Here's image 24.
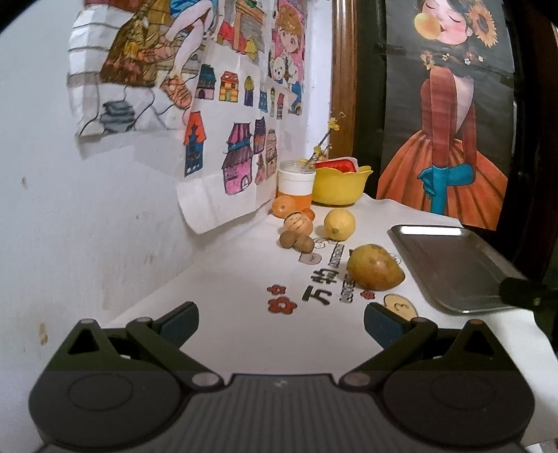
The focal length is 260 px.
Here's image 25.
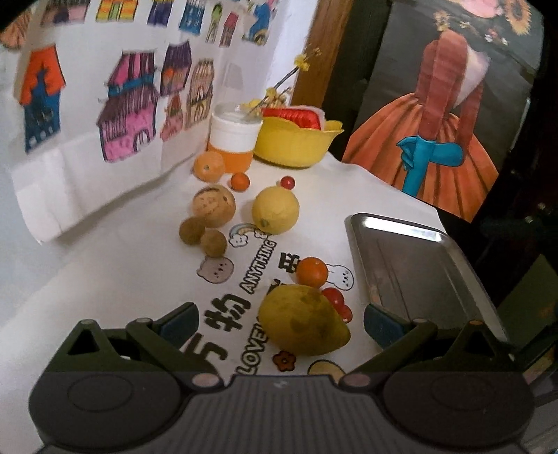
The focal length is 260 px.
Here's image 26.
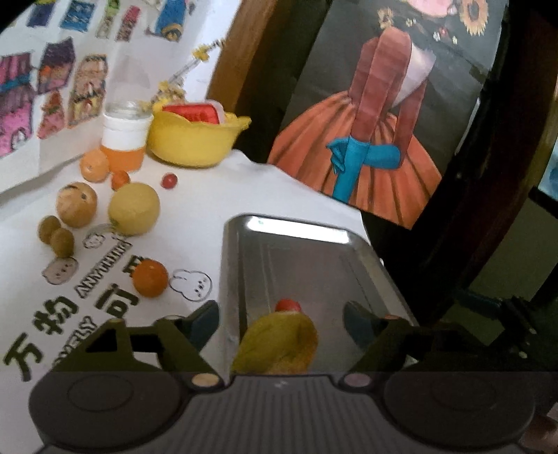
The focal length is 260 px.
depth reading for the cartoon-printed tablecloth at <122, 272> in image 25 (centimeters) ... 20.8
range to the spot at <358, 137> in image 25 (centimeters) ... 79.0
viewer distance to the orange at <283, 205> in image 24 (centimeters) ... 53.1
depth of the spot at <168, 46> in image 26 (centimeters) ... 35.9
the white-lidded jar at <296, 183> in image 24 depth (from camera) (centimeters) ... 54.3
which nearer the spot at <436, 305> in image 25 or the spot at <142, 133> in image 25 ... spot at <142, 133> in image 25
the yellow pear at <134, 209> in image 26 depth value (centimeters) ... 22.6
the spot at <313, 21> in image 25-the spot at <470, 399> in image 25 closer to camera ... spot at <470, 399> in image 25
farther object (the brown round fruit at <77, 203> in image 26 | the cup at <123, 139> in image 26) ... cup
